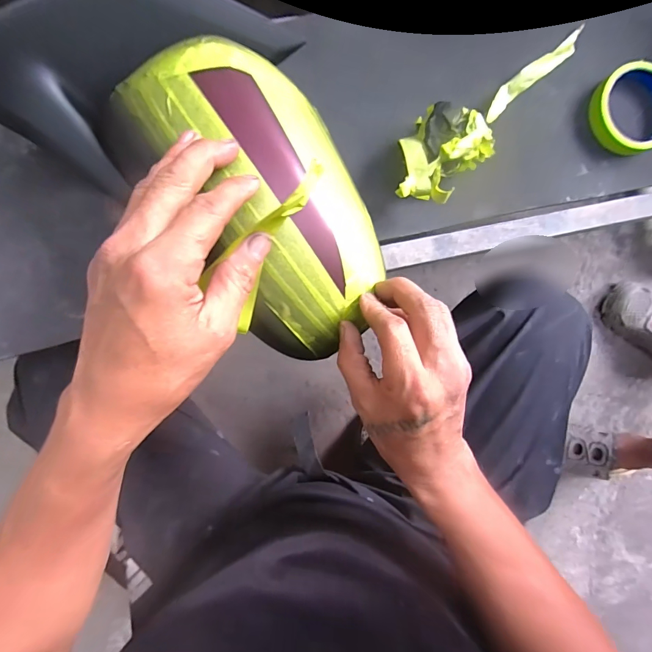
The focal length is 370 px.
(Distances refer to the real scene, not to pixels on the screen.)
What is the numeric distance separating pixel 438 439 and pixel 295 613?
0.15 metres

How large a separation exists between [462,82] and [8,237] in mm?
458

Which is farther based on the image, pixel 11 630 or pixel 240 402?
pixel 240 402

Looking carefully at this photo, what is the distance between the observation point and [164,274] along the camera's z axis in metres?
0.17

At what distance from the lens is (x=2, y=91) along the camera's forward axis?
235 mm

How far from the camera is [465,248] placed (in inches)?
15.18

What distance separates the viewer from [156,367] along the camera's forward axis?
191 mm

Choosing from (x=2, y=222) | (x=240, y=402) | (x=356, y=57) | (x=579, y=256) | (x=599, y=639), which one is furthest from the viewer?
(x=579, y=256)

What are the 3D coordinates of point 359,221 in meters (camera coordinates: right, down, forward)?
(0.026, -0.081, 0.290)

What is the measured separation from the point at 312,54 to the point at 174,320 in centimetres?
32.4

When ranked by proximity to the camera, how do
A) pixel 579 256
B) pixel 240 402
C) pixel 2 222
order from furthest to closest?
pixel 579 256 > pixel 240 402 > pixel 2 222

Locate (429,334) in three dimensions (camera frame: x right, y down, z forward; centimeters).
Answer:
(6.8, 0.5, 24.5)

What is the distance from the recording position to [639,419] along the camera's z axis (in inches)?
31.41

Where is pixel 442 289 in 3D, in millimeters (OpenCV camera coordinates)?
(227, -72, 728)

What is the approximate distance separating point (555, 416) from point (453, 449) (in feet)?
0.67

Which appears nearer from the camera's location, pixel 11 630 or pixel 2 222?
pixel 11 630

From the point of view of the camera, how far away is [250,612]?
0.841 feet

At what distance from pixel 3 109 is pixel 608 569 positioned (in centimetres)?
120.7

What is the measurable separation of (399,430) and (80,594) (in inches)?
9.91

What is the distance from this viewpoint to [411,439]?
9.76 inches

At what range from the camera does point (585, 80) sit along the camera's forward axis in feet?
1.29

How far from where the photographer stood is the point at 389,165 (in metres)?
0.36

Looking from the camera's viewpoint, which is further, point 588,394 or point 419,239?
point 588,394
